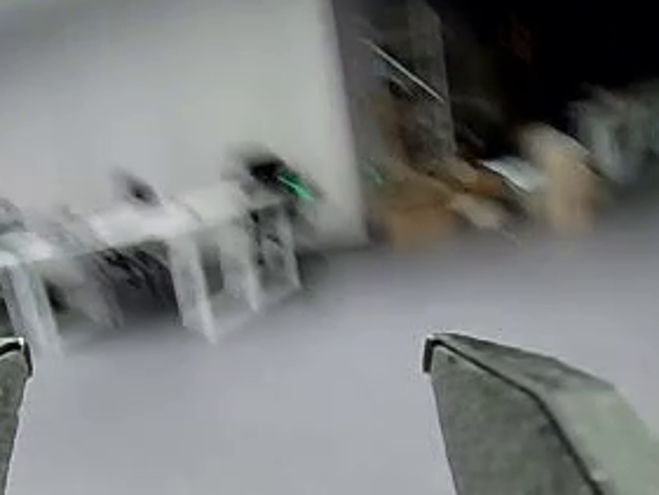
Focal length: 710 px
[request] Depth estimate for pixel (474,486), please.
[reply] 88 millimetres
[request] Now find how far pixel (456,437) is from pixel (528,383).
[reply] 20 millimetres
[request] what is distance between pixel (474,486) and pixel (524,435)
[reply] 16 millimetres
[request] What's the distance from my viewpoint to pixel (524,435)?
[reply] 76 millimetres
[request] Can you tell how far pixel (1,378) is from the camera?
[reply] 88 millimetres
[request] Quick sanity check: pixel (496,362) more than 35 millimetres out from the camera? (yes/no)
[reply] Yes
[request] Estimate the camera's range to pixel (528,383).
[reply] 78 millimetres
